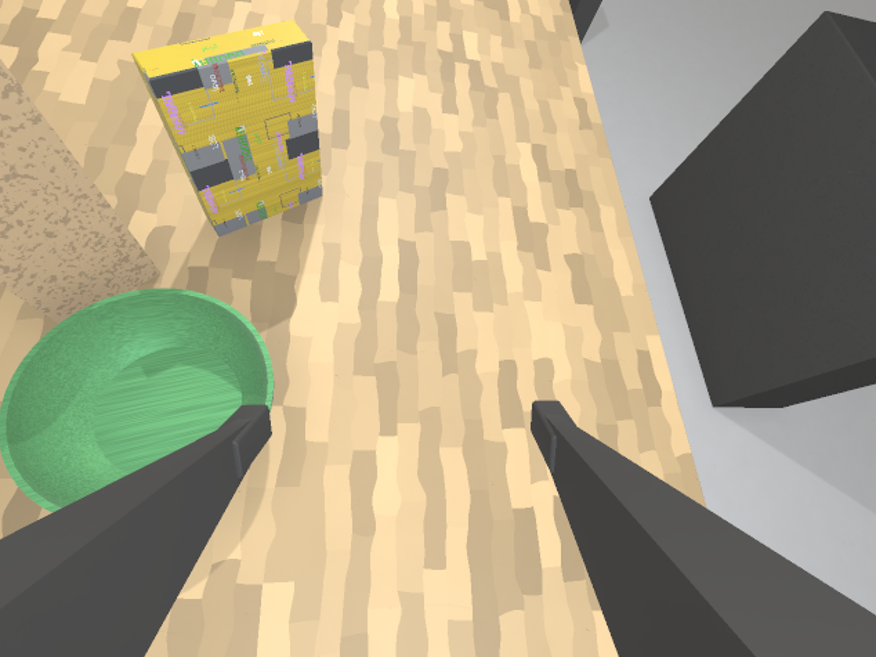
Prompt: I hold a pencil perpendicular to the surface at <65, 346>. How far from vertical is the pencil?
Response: about 70°

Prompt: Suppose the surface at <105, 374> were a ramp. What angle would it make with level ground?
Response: about 42°

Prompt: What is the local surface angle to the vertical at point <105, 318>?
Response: about 19°

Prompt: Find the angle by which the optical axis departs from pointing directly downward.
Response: about 27°

